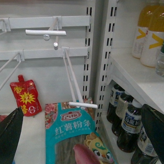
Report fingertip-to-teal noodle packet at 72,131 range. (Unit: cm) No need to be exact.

It's 39 cm.

